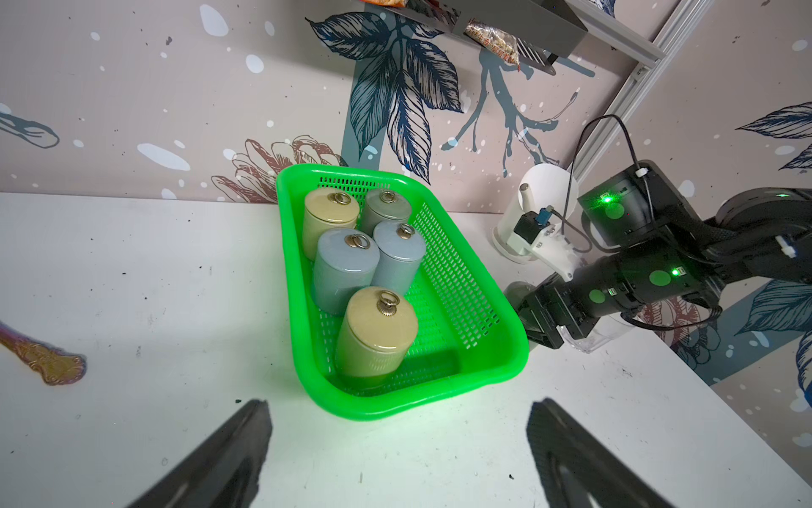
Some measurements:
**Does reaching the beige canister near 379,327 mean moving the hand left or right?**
left

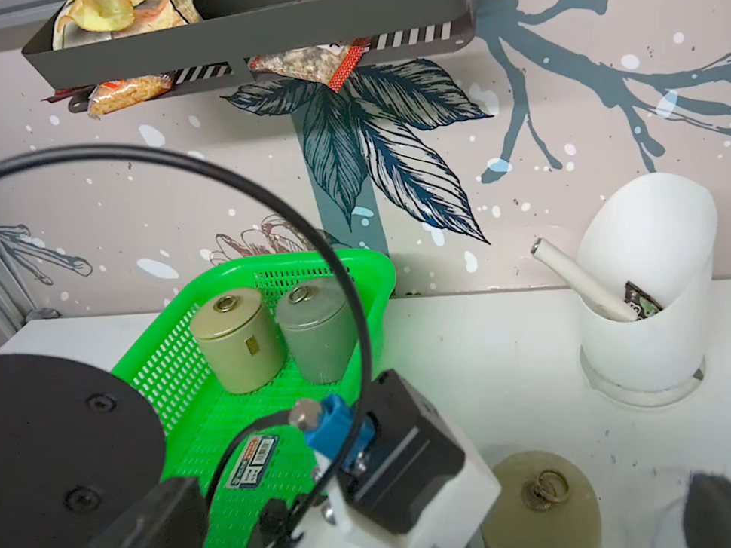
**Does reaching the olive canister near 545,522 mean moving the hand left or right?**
right

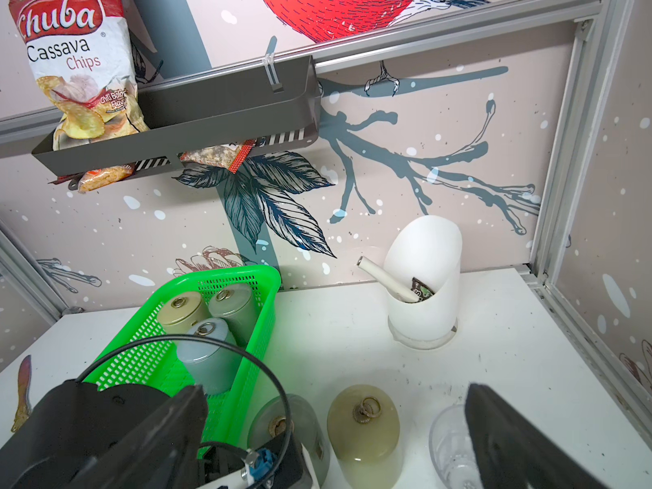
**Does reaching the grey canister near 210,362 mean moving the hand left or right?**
left

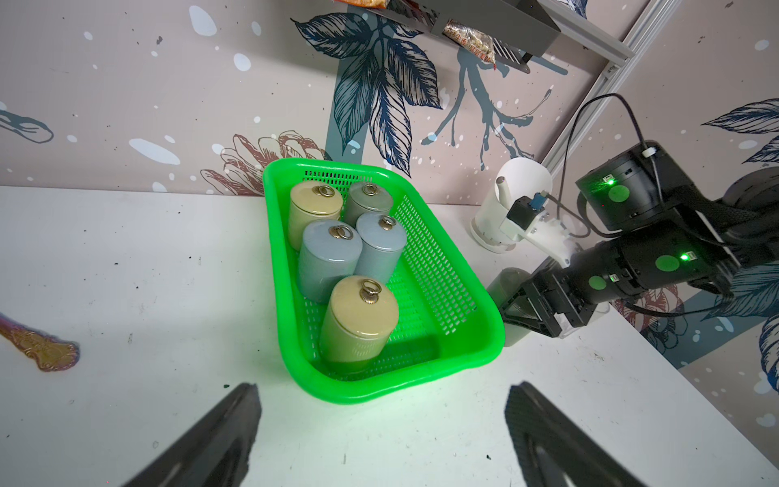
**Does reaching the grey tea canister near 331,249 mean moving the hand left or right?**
left

